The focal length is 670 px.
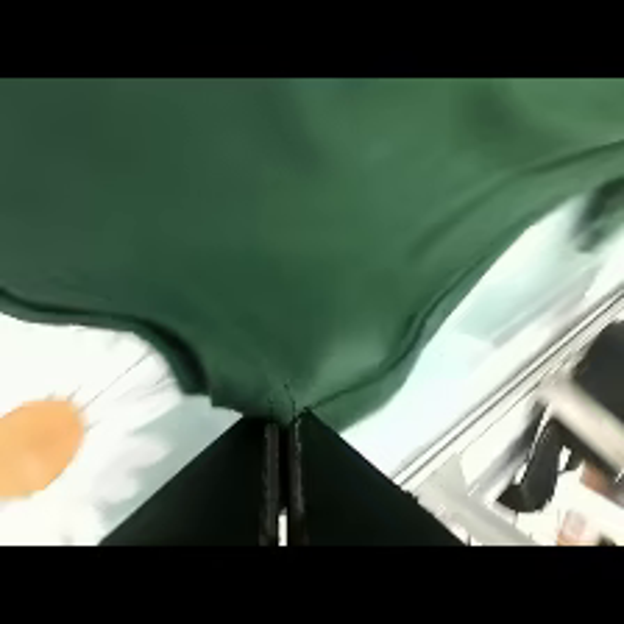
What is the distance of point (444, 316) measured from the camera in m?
0.388

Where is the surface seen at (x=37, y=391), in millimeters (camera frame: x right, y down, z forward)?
(-77, 21, 204)

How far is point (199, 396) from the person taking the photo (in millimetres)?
263

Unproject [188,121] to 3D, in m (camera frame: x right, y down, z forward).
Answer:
(-0.030, -0.059, 0.196)

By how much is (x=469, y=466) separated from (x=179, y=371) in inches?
15.04

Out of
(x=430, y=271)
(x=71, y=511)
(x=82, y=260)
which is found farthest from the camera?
(x=430, y=271)

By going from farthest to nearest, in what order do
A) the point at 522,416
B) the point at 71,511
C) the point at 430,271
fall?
the point at 522,416 > the point at 430,271 > the point at 71,511

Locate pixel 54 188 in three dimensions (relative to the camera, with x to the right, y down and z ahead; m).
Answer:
(-0.062, -0.036, 0.176)

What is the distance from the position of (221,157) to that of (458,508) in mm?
344

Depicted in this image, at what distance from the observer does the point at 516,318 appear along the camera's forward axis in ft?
1.580

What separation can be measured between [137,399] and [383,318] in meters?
0.148

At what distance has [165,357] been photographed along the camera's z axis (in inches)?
9.37

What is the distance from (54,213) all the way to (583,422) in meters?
0.547

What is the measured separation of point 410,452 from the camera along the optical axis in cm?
45.8

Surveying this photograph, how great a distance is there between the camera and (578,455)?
0.644 m

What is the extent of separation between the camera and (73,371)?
0.210 metres

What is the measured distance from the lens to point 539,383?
591 millimetres

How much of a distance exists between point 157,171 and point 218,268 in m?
0.052

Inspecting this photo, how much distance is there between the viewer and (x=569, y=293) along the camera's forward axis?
545 millimetres

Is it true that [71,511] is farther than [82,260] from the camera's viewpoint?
Yes

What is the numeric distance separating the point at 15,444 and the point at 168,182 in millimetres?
94

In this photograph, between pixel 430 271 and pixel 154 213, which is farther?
pixel 430 271
